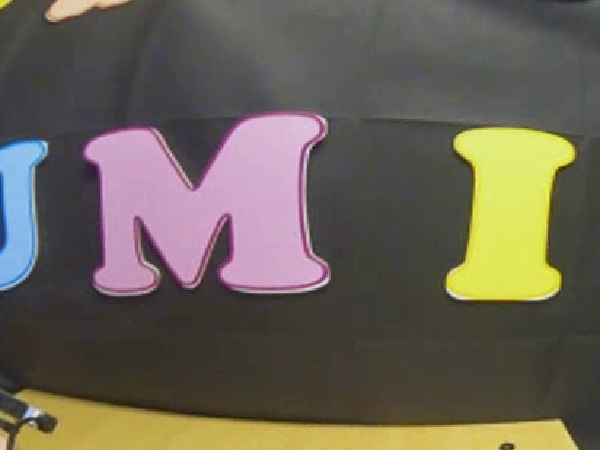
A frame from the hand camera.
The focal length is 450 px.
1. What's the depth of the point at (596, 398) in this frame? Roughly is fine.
Depth: 52 centimeters.
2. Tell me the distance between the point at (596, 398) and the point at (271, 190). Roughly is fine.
Around 61 centimeters, point to point.
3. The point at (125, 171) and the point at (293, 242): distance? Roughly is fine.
29 centimeters or so.
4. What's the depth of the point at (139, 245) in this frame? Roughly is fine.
Close to 62 centimeters.
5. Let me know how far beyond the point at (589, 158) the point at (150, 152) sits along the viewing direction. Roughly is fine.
by 11 centimeters
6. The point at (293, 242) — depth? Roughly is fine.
It's roughly 58 centimeters from the lens.
